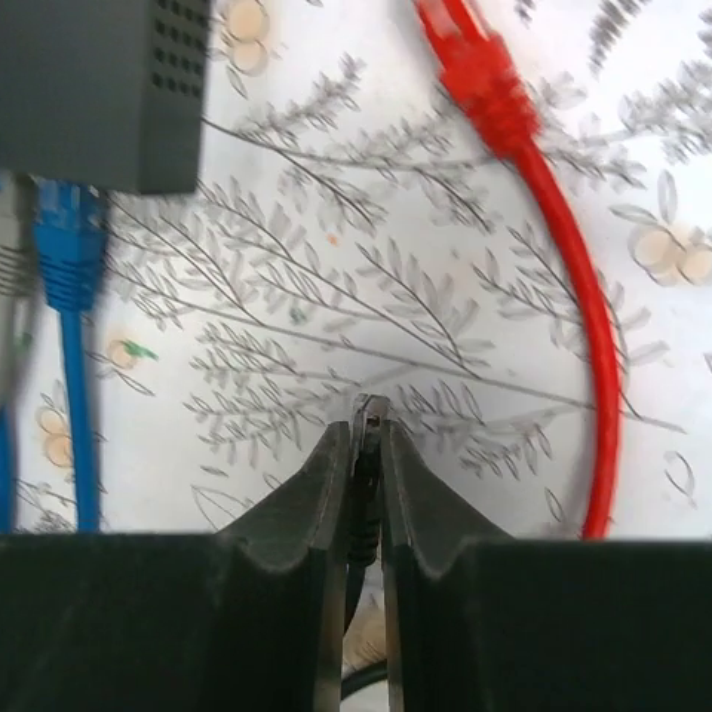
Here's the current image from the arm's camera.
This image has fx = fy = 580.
Compute the distance along the gripper's forward axis from the finger tips to the grey plug at (x=0, y=245). Give it in centimetres.

3.3 centimetres.

For alignment with the loose red plug at (x=469, y=67), what lateral step should the arm take, in centimetres?

Right by 2.0 centimetres.

whats the distance gripper tips -> the thin black plug at (x=370, y=420)
Give it in centimetres.

0.5 centimetres.

Which way to the grey plug at (x=0, y=245) from the tool tip, left or right?

Left.

How far away along the pointing direction is the loose red plug at (x=469, y=67) from the gripper fingertips, in centimetres?

3.6 centimetres.

